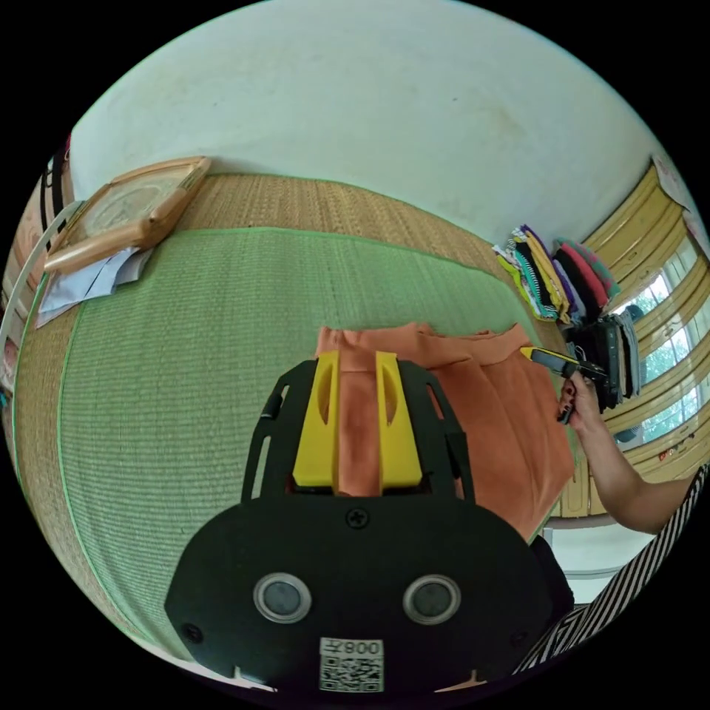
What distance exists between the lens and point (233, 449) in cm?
23.5

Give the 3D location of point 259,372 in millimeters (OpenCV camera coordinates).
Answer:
(-145, 15, 287)

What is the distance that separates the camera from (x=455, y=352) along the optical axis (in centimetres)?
37.3

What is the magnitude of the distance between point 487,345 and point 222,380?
55.0 centimetres

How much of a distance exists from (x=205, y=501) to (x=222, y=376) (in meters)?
0.177

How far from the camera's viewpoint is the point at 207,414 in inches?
9.36

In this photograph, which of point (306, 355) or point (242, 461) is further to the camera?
point (306, 355)

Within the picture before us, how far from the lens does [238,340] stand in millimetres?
292

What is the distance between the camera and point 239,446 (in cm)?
24.0

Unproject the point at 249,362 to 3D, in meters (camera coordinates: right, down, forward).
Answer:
(-0.161, 0.000, 0.287)

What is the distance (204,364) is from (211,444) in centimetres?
11.4

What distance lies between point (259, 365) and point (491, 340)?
521mm

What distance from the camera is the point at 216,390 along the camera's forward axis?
0.832ft

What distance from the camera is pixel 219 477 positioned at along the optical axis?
8.40 inches

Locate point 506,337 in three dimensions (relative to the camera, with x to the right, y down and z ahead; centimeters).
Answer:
(42.9, -7.1, 51.4)

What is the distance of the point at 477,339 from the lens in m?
0.450

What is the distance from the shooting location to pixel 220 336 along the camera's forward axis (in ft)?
0.926

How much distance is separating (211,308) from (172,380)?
5.24 inches

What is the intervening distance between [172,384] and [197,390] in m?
0.042
